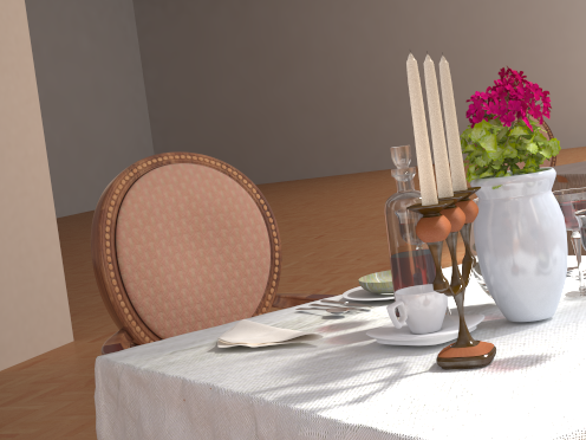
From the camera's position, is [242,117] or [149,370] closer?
[149,370]

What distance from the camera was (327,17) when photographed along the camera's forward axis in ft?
64.2

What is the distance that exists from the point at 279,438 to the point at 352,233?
801 centimetres

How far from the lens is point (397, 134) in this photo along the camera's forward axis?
1934 centimetres

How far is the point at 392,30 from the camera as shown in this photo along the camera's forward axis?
62.7ft

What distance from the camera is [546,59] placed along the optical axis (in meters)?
18.1

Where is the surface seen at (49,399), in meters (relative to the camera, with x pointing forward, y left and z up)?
(4.34, 0.98, -0.72)

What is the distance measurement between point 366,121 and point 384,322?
18318 mm

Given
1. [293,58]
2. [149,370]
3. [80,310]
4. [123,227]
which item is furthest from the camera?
[293,58]

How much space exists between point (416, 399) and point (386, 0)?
18650mm

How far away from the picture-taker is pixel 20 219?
5.31 m

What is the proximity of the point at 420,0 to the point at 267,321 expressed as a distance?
708 inches

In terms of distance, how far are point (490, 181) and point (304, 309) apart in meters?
0.42

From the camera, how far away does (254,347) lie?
52.4 inches

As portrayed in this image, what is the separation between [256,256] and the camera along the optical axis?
209 cm

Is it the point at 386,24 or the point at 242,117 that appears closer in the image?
the point at 386,24

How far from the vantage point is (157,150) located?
70.1 ft

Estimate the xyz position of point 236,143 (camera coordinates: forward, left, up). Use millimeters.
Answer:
(20650, 1098, 1504)

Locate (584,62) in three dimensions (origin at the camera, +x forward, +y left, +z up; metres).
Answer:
(17.85, -5.06, 2.74)

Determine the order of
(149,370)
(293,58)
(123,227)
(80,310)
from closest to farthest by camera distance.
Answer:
(149,370) < (123,227) < (80,310) < (293,58)

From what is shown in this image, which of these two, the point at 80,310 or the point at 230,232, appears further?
the point at 80,310

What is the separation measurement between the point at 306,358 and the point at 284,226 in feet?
30.8

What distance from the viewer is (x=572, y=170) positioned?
3549 mm
